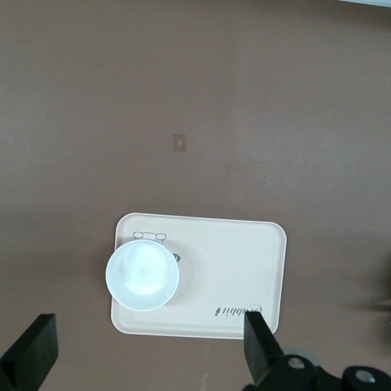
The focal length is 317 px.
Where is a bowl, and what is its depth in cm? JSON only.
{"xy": [142, 274], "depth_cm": 55.3}
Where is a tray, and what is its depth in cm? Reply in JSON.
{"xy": [235, 269], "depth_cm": 57.5}
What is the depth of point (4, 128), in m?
0.55
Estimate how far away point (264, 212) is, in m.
0.57
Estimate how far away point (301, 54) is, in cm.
55.6
